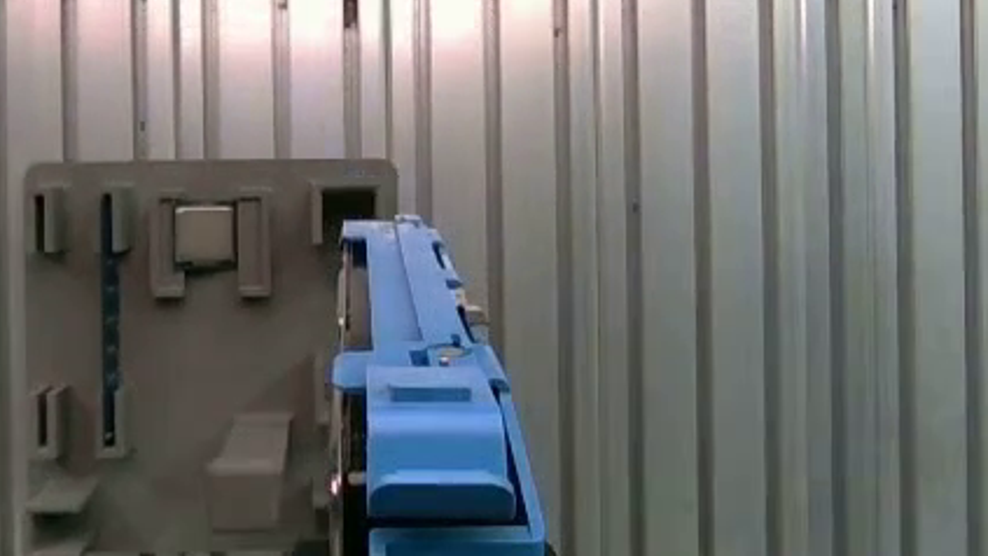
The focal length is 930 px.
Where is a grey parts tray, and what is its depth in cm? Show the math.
Position in the image: (178, 274)
Endpoints: (209, 162), (209, 550)
Apparent size = 550 - 162 = 388 px
Real size ~ 21.8 cm
Depth = focal length * real size / apparent size = 930 * 21.8 / 388 = 52.3 cm
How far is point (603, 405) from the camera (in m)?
0.531
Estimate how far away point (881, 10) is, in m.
0.536
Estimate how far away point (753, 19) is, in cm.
53.4
